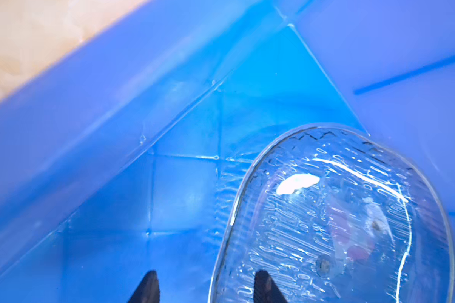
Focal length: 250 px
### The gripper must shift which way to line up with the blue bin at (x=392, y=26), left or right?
It's right for the blue bin at (x=392, y=26).

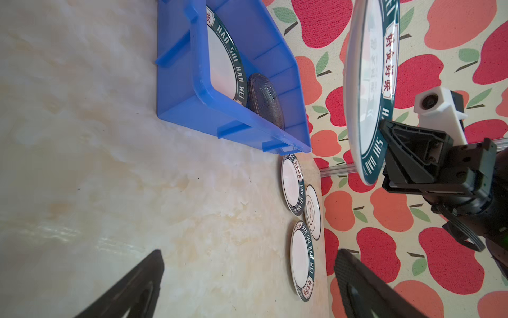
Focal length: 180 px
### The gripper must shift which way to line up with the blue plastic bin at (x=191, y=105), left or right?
It's left for the blue plastic bin at (x=191, y=105).

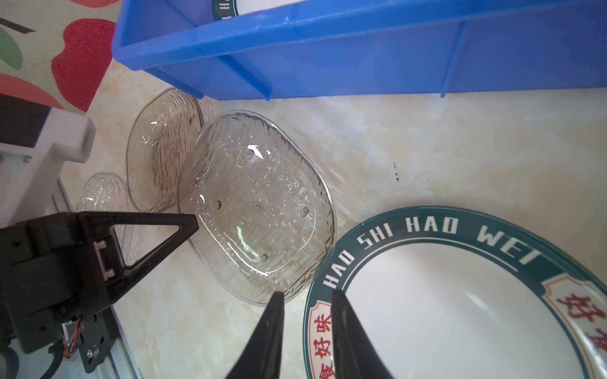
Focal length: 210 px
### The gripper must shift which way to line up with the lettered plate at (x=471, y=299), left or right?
It's right for the lettered plate at (x=471, y=299).

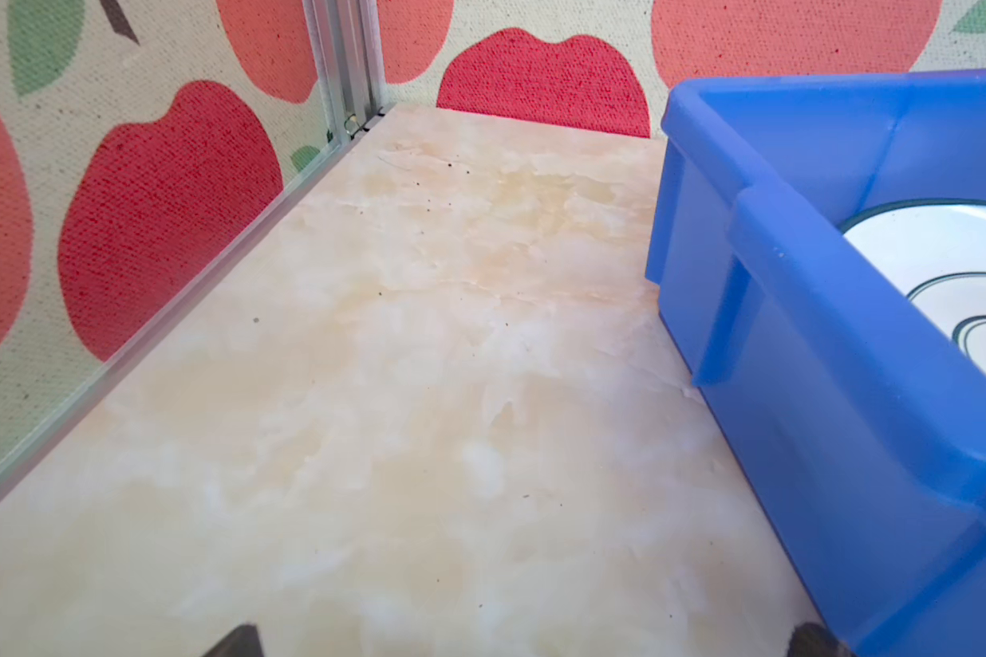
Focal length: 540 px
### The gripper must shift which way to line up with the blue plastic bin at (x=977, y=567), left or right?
It's right for the blue plastic bin at (x=977, y=567).

